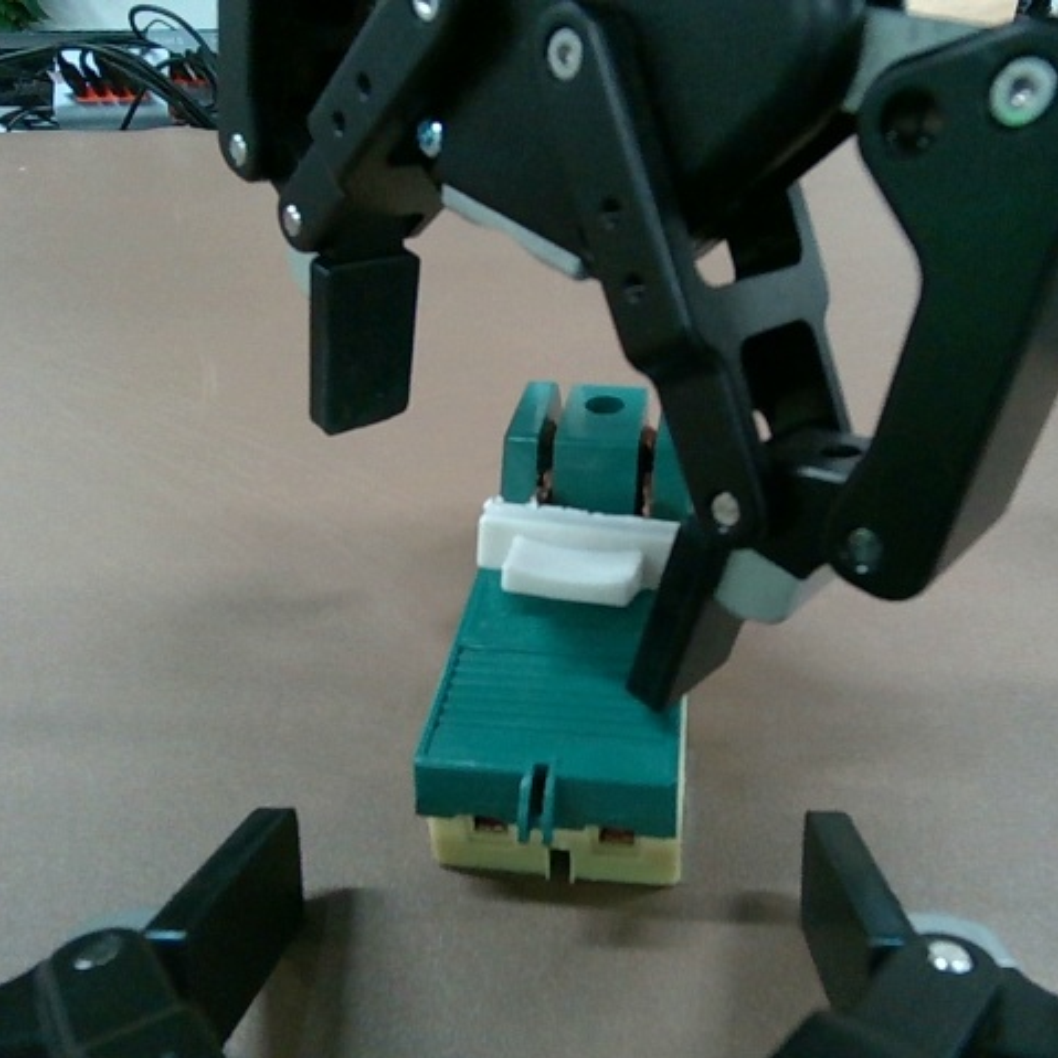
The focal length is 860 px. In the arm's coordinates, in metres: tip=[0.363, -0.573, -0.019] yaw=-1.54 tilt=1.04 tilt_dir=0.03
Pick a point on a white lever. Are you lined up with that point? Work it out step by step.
White lever: at (570, 564)
Spot straight below the gripper: (551, 863)
Gap right in the picture ≈ 0.005 m
Gap up in the picture ≈ 0.022 m
Picture right, in the arm's axes = (cos(yaw), sin(yaw)) = (cos(-1.54), sin(-1.54)) = (0.031, -1.000)
Picture up, in the arm's axes = (-sin(yaw), cos(yaw)) = (1.000, 0.031)
Move = gap right · picture right + gap up · picture up = 0.005 · (0.031, -1.000) + 0.022 · (1.000, 0.031) = (0.022, -0.004) m
Target = tip + move = (0.363, -0.573) + (0.022, -0.004) = (0.385, -0.577) m
Length of the move = √(0.022² + (-0.004)²) = 0.022 m
Lined up (within 0.02 m)? 0.022 ≥ 0.02, so no
